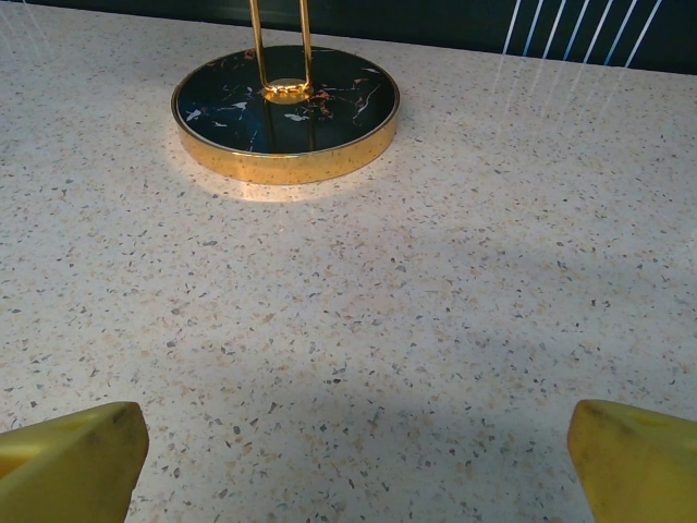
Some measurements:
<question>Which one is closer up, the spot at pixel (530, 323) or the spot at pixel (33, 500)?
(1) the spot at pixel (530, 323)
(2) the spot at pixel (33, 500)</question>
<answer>(2) the spot at pixel (33, 500)</answer>
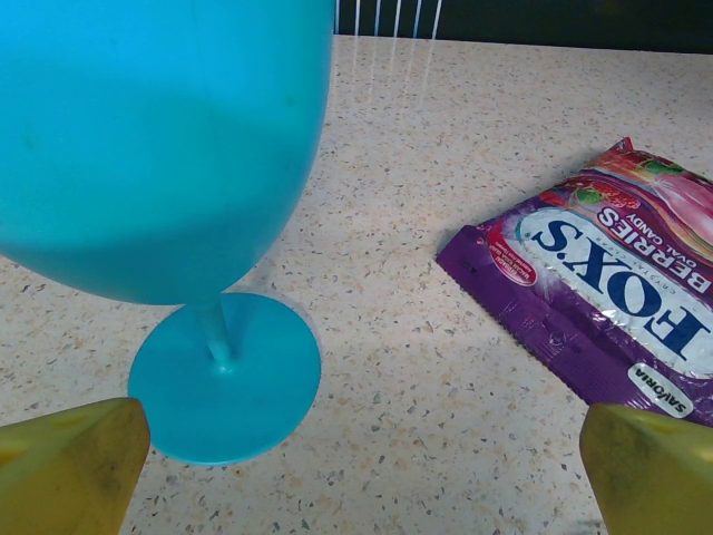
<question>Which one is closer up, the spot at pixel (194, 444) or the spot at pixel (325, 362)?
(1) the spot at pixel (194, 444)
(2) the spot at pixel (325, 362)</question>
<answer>(1) the spot at pixel (194, 444)</answer>
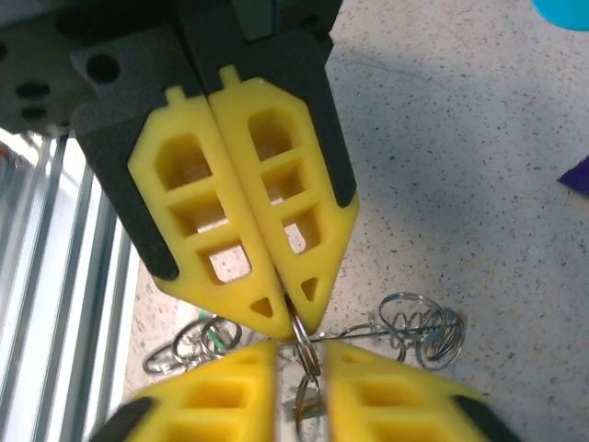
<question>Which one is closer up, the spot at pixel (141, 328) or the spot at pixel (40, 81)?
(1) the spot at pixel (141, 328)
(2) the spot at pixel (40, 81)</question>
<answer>(2) the spot at pixel (40, 81)</answer>
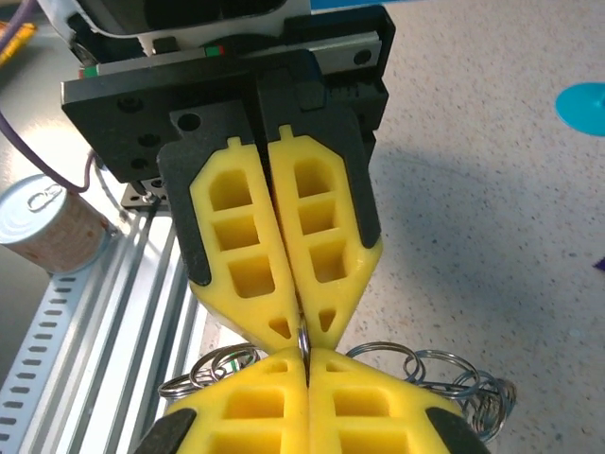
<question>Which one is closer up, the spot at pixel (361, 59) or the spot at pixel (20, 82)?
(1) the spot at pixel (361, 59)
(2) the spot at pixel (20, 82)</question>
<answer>(1) the spot at pixel (361, 59)</answer>
